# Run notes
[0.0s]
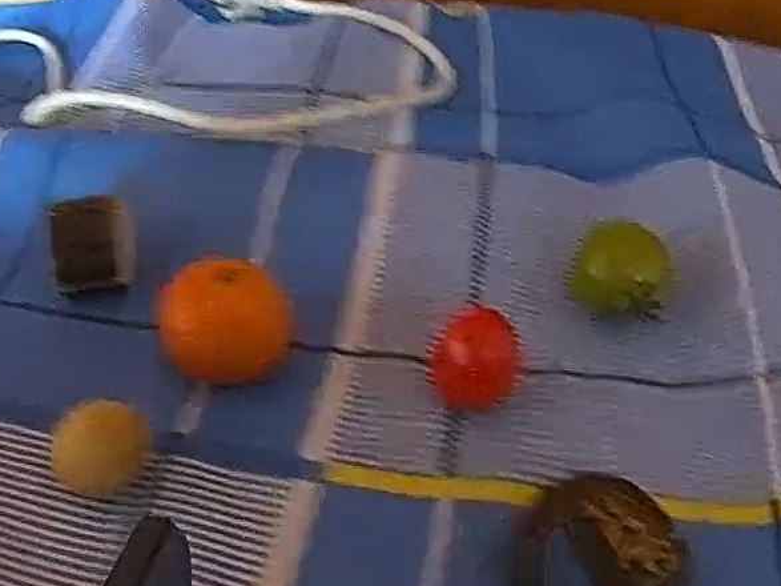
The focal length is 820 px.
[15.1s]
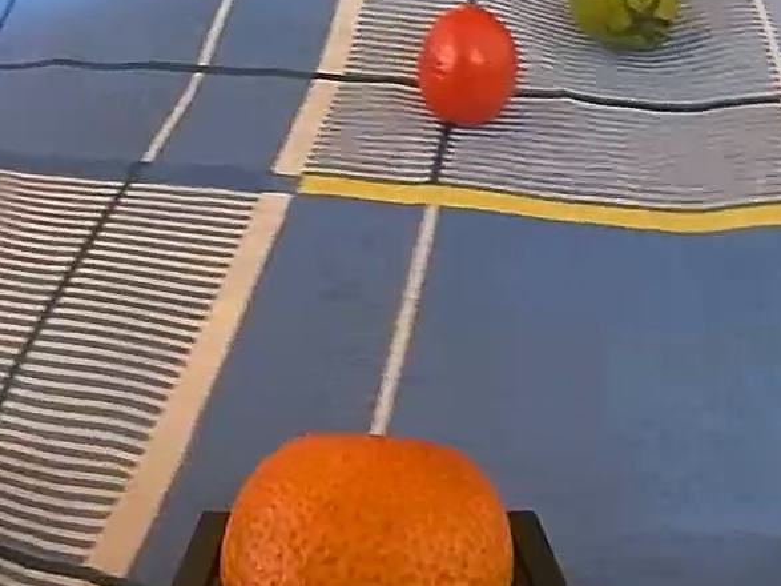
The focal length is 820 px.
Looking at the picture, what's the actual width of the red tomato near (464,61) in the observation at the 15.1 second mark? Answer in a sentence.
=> To fit around the red tomato near (464,61) in the observation at the 15.1 second mark, the fingers should spread 0.025 metres.
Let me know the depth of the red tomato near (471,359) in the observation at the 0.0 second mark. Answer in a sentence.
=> The red tomato near (471,359) in the observation at the 0.0 second mark is at a depth of 0.221 metres.
